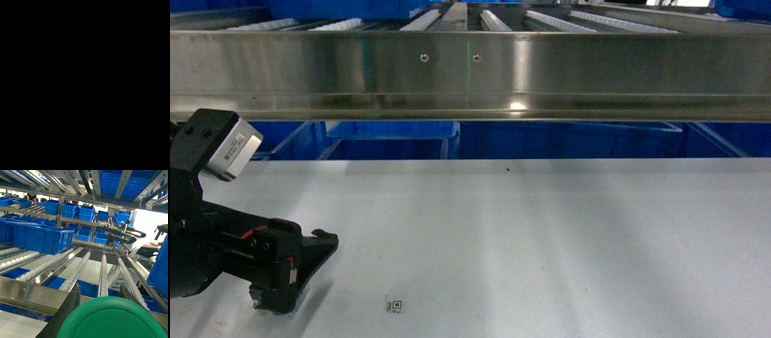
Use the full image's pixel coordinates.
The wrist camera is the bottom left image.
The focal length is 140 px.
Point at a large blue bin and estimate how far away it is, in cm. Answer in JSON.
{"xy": [41, 238], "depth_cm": 90.0}
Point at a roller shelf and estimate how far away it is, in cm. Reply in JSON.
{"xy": [76, 271], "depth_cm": 71.1}
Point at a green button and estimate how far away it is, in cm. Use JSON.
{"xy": [111, 318], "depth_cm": 6.1}
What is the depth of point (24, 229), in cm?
90.1
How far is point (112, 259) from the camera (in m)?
1.221
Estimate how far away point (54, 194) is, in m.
1.196
